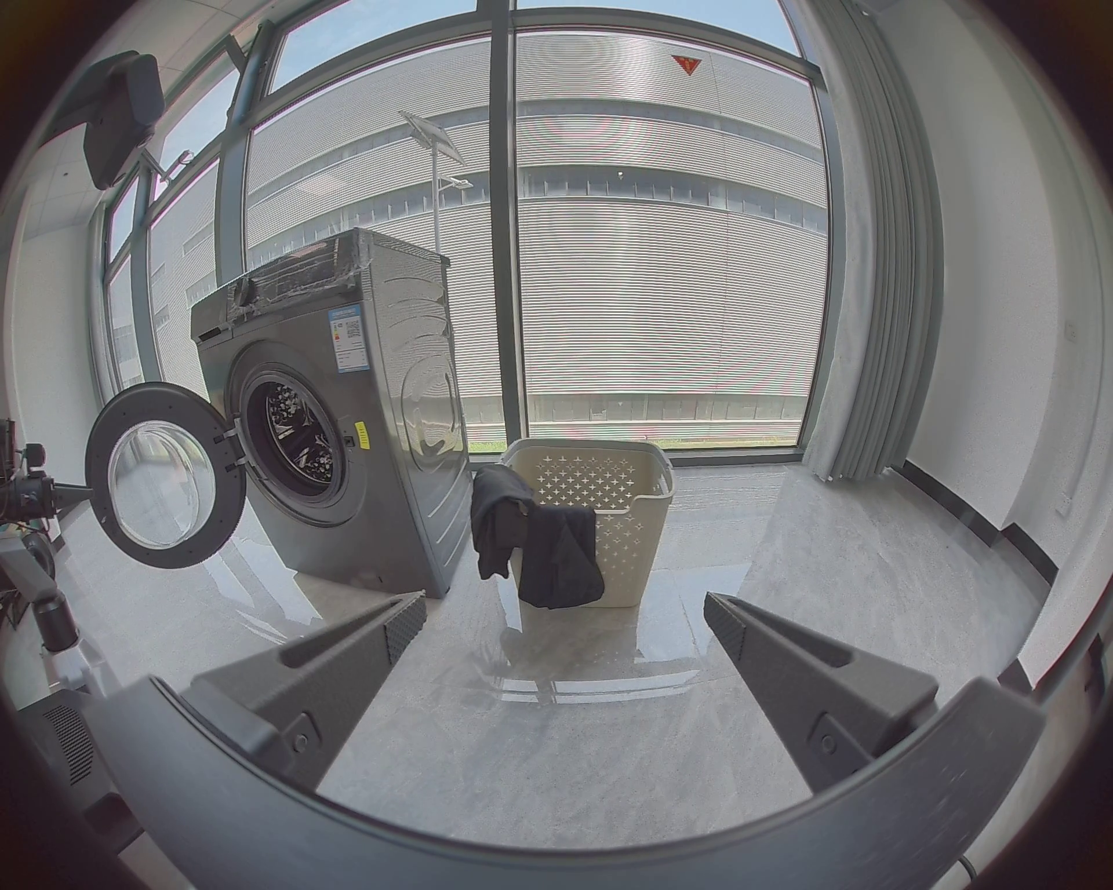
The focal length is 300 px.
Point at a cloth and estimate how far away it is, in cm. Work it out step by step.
Location: (562, 576)
Edges: (523, 555), (594, 559)
Size in the image = sqrt((594 - 523)**2 + (559 - 555)**2) = 71 px
Real size ~ 13.9 cm
Distance = focal length * real size / size in the image = 300 * 13.9 / 71 = 58.7 cm
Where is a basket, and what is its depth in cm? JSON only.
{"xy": [624, 480], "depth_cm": 79.0}
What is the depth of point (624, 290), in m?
1.111
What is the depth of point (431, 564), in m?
0.651
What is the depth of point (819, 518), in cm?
92.1
